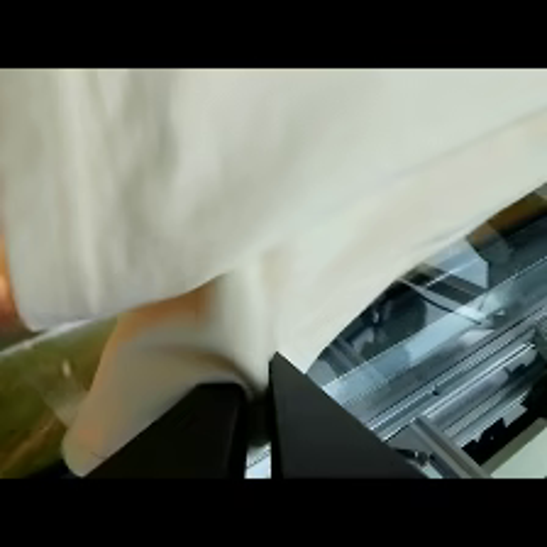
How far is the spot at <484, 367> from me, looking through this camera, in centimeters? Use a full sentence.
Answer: The spot at <484, 367> has a depth from the camera of 54.4 cm.
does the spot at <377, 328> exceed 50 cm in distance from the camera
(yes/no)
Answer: no
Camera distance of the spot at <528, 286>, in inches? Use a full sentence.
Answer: From the lens, the spot at <528, 286> is about 20.8 in away.
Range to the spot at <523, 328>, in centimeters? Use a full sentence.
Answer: Seen from the camera, the spot at <523, 328> lies at a depth of 56.4 cm.
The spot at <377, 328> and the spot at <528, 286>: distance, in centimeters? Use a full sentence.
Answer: Measured point to point, the spot at <377, 328> and the spot at <528, 286> are 19.5 cm apart.
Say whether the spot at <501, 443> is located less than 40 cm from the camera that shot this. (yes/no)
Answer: no
